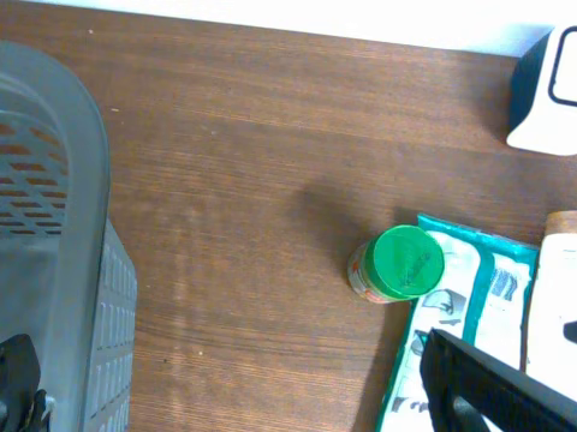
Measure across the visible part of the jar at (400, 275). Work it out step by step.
Actual size ≈ 6.3 cm
Endpoints: (380, 235), (412, 298)
Size in the image = √((412 − 380)² + (298 − 235)²) = 71 px
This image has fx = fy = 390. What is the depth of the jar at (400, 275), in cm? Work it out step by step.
Depth = focal length × actual size ÷ size in the image = 390 × 6.3 ÷ 71 = 34.6 cm
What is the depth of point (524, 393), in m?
0.066
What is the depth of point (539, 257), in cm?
42.7
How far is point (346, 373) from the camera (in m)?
0.404
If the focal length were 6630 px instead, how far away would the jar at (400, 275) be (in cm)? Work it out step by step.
Depth = focal length × actual size ÷ size in the image = 6630 × 6.3 ÷ 71 = 588.3 cm
